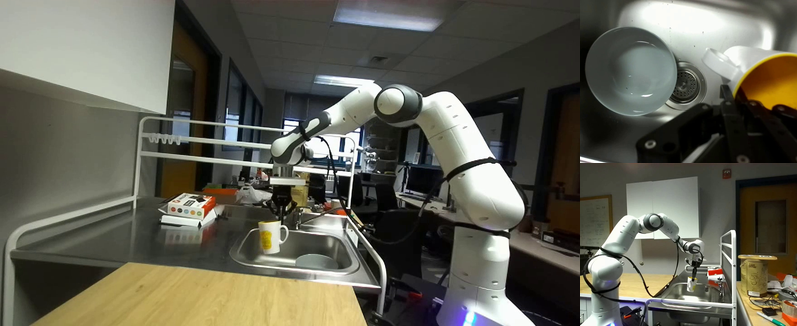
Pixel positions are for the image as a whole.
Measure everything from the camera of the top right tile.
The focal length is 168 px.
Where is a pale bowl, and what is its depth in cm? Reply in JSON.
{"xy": [630, 71], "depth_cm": 39.5}
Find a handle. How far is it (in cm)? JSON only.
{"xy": [720, 63], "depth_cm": 16.9}
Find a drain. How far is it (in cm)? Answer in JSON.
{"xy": [687, 86], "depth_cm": 40.3}
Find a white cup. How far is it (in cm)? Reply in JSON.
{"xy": [766, 71], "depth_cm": 20.2}
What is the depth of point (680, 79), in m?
0.40
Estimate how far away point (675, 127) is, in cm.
9.8
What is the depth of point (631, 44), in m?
0.38
